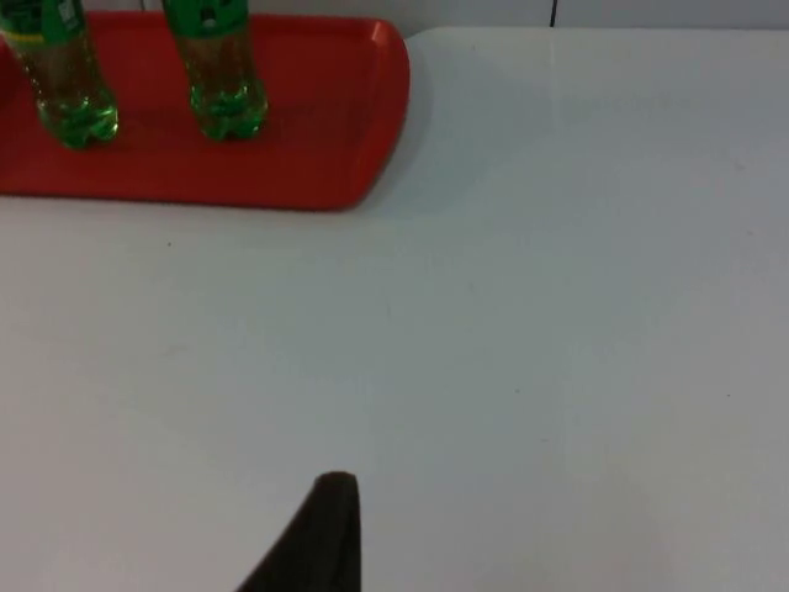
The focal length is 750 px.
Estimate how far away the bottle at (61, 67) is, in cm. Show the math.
Physical span ≈ 5.3 cm
Edge pixels: (28, 79), (95, 55)
Span in the image = √((95 - 28)² + (79 - 55)²) = 71 px
Distance = focal length × physical span / span in the image = 750 × 5.3 / 71 = 56.0 cm
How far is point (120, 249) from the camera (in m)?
0.550
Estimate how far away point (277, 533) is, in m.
0.411
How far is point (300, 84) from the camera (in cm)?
66.8
